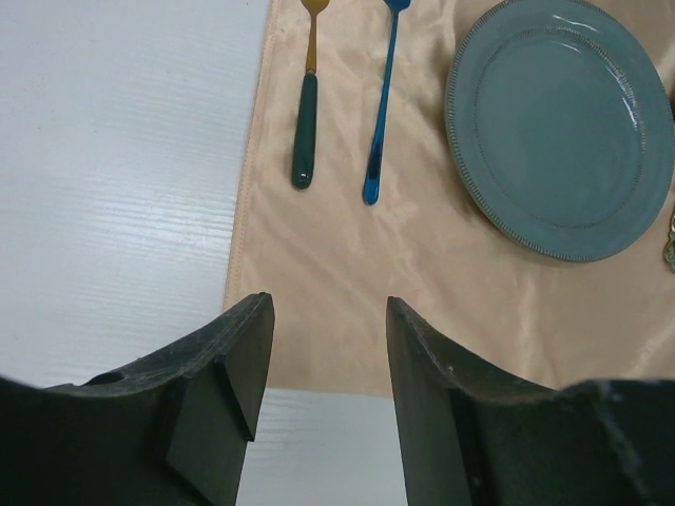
Input: Distance of point (343,219) from the lens?
Output: 29 centimetres
Input: which of point (317,490) and point (507,384) does the camera see from farther away
Output: Point (317,490)
Input: How far does point (493,260) lie from the point of view of this shot?
Output: 32 centimetres
Input: How far does point (120,108) lie from the point of view of this shot?
Output: 26 centimetres
